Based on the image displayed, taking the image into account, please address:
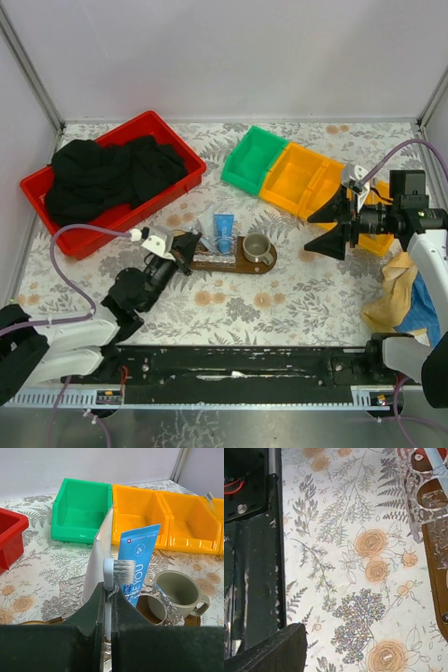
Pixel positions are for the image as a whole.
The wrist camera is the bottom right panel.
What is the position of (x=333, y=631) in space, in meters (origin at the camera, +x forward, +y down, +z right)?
(0.420, 0.077, -0.002)

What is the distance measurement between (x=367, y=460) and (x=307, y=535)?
13.6 centimetres

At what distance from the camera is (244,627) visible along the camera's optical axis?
47.2 centimetres

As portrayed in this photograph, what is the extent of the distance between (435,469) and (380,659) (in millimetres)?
190

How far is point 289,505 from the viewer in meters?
0.555

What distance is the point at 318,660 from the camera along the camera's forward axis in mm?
409

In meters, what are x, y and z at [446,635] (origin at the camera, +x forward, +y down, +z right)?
(0.337, 0.068, 0.100)

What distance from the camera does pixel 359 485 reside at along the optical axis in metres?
0.520

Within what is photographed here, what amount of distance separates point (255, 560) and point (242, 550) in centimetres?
3.1

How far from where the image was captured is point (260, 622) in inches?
18.31

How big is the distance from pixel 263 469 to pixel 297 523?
12.3cm

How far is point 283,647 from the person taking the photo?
12.6 cm

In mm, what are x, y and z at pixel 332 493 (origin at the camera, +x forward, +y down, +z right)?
(534, -88, -2)

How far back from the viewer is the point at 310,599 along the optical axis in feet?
1.495

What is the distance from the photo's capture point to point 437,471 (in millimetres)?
322

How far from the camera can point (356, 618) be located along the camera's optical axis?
416 mm

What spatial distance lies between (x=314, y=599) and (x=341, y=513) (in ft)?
0.403
